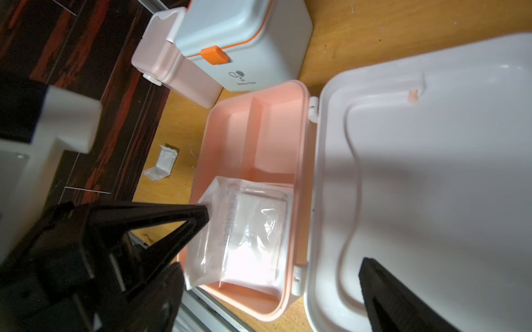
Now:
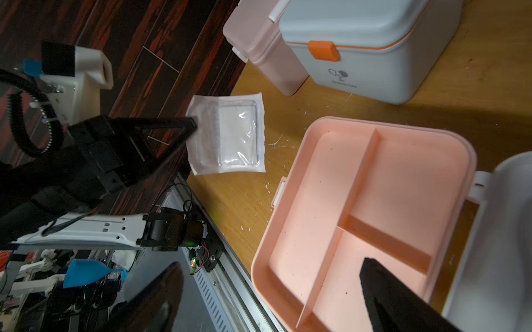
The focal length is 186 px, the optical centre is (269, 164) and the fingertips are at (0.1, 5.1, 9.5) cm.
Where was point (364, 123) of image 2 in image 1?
[245, 96]
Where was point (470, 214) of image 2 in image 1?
[314, 132]
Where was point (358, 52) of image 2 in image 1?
[237, 49]
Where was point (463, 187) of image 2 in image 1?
[304, 112]
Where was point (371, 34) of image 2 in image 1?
[238, 31]
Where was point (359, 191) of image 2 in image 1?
[255, 150]
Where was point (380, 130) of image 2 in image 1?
[256, 97]
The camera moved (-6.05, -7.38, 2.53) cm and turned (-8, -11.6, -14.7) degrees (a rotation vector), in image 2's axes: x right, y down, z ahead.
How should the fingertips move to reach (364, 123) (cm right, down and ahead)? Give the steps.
In image 1: (245, 96)
Lens distortion: small
Without the rotation = (245, 96) rotated by (8, 11.6, 14.7) degrees = (305, 65)
Parallax in x = 305 - 364 = -59 px
Pixels from centre = 305 - 269 = 36 px
Depth = (focal length * move right - pixels from centre * move ahead) / parallax = (186 * (-6.05) - 36 * 2.53) / (-59) = (-1125.3 - 91.08) / (-59) = -1216.38 / (-59) = 20.6 cm
Right of the camera ≈ 10.5 cm
Down from the camera ≈ -4.3 cm
From the fingertips = (right, down, depth) - fingertips = (10.5, -4.3, 20.6) - (0.1, 5.1, 9.5) = (10.4, -9.4, 11.1) cm
If I closed now, would that point be between the fingertips? no
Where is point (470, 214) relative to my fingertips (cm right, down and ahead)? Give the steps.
In image 1: (314, 132)
Lens distortion: small
Without the rotation = (314, 132) rotated by (8, 11.6, 14.7) degrees = (370, 120)
Parallax in x = 370 - 470 = -100 px
Pixels from centre = 370 - 269 = 101 px
Depth = (focal length * move right - pixels from centre * move ahead) / parallax = (186 * (-6.05) - 101 * 2.53) / (-100) = (-1125.3 - 255.53) / (-100) = -1380.83 / (-100) = 13.8 cm
Right of the camera ≈ 15.0 cm
Down from the camera ≈ 3.5 cm
From the fingertips = (right, down, depth) - fingertips = (15.0, 3.5, 13.8) - (0.1, 5.1, 9.5) = (14.9, -1.6, 4.3) cm
If I closed now, would that point be between the fingertips? no
